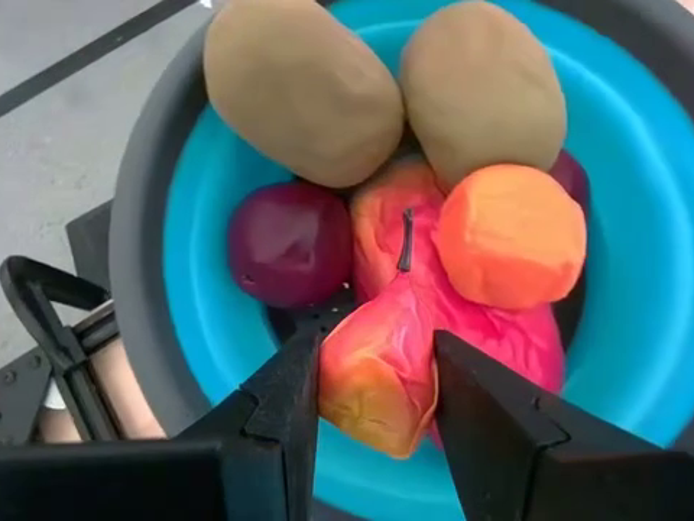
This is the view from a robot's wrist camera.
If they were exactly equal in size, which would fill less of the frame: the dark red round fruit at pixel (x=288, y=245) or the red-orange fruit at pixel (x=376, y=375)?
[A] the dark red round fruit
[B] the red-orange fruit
A
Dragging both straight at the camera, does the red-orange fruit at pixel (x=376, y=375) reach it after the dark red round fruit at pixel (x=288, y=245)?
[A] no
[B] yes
A
